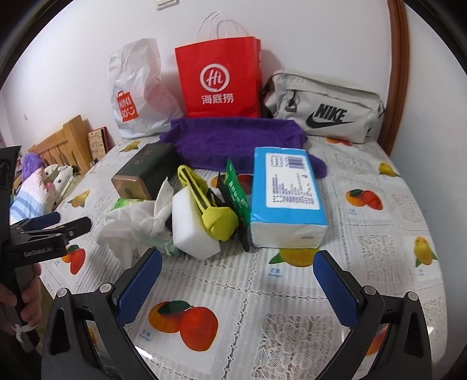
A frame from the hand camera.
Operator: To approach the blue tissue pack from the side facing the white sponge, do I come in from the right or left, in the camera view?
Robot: left
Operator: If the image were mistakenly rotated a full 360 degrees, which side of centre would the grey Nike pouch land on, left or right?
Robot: right
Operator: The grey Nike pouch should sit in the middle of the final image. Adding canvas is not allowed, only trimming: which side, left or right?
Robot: left
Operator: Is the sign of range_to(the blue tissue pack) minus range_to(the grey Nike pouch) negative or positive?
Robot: negative
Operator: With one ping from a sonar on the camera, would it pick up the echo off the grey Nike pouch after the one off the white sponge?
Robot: yes
